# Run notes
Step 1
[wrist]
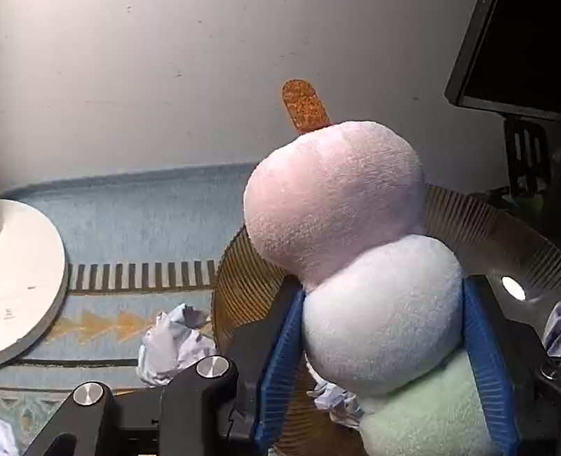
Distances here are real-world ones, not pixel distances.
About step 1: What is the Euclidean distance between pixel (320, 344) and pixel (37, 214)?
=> 30.1 cm.
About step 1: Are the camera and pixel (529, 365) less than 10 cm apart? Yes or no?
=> Yes.
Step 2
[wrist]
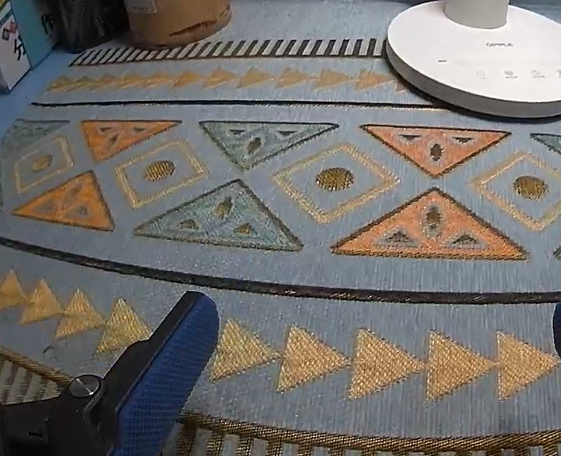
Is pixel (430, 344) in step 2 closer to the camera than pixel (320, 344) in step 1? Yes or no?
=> No.
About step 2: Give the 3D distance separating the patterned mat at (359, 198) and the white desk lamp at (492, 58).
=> 14.1 cm.
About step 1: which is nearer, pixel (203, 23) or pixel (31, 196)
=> Pixel (203, 23).
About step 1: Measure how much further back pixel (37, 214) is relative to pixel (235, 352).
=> 22.4 cm.
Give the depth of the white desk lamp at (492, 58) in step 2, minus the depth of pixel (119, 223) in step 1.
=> -11.6 cm.
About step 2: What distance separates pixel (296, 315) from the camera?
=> 16.9 cm.
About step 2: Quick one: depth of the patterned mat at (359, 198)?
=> 20.2 cm.
